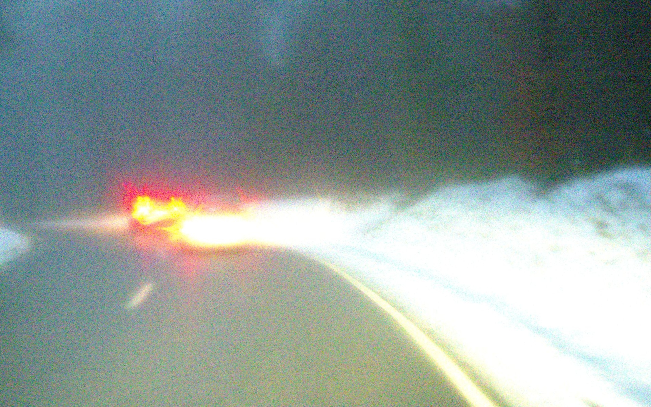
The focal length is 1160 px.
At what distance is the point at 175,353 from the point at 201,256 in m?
16.6

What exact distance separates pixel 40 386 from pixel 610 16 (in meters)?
19.5

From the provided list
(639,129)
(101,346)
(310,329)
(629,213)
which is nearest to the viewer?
(101,346)

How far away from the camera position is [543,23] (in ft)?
77.6

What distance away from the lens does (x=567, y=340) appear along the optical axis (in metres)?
10.7

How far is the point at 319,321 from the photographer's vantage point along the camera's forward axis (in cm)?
1297

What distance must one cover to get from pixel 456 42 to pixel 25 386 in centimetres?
2900

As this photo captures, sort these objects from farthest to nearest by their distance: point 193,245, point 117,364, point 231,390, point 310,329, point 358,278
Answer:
point 193,245 → point 358,278 → point 310,329 → point 117,364 → point 231,390

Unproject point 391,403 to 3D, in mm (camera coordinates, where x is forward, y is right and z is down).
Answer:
(7995, 469, 1398)

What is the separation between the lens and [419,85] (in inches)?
1448

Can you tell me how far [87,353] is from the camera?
408 inches

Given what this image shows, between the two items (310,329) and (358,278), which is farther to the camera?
(358,278)

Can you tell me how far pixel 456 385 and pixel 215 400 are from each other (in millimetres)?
1964

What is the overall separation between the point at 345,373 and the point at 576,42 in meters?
15.0

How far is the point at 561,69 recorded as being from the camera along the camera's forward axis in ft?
72.8

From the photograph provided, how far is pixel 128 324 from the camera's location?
1296 centimetres

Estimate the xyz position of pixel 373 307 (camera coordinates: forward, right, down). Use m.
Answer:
(14.20, 0.61, 1.31)

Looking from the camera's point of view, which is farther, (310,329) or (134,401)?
(310,329)

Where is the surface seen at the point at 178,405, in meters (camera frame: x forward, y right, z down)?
(7.93, -0.99, 1.40)

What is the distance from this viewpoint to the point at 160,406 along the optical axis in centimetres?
792

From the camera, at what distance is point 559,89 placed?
22398 millimetres

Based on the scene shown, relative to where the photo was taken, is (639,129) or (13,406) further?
(639,129)

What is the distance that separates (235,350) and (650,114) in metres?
17.3
